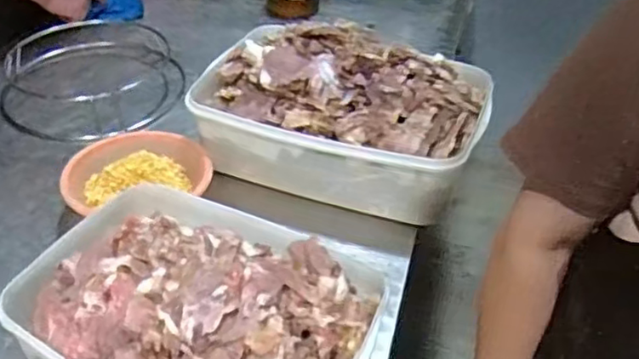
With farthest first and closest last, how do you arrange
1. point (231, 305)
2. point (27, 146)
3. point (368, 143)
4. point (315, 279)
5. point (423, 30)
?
1. point (423, 30)
2. point (27, 146)
3. point (368, 143)
4. point (315, 279)
5. point (231, 305)

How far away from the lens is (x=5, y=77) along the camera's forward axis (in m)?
1.049

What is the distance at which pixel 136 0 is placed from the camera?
4.392 ft

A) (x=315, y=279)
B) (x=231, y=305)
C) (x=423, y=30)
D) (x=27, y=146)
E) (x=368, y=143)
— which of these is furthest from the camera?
(x=423, y=30)

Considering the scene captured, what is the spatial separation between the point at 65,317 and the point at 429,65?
56.0 centimetres

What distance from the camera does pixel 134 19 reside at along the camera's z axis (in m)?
1.247

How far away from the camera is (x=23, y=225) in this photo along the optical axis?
0.799 meters

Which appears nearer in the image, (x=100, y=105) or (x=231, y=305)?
(x=231, y=305)

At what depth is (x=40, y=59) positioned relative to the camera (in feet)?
3.574

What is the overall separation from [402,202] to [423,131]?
92mm

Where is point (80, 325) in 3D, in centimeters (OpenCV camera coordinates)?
(-21.5, 13.1, 56.0)

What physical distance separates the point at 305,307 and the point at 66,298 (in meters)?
0.223

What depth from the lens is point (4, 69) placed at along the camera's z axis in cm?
105.4

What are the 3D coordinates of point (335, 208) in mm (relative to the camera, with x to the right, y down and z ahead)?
(22, 40, 854)

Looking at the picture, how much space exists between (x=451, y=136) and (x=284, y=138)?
21.2 centimetres

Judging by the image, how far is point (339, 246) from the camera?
78.2cm

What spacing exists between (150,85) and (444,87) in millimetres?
513

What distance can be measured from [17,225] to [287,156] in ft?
1.171

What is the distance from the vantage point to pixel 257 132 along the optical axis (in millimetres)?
801

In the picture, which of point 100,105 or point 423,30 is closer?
point 100,105

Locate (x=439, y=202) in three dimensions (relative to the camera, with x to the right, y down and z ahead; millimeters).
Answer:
(149, 29, 777)

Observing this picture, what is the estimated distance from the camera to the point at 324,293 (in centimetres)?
57.9

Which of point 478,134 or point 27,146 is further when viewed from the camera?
point 27,146
